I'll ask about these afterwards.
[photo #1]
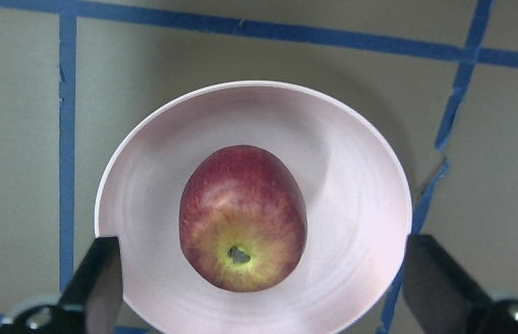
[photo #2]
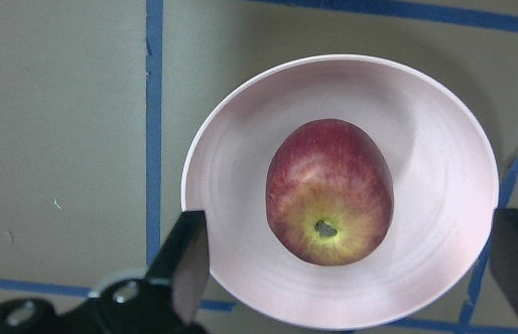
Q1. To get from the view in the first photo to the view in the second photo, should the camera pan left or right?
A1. Left.

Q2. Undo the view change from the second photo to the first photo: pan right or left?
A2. Left.

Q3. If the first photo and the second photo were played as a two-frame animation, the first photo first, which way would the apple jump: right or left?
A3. Right.

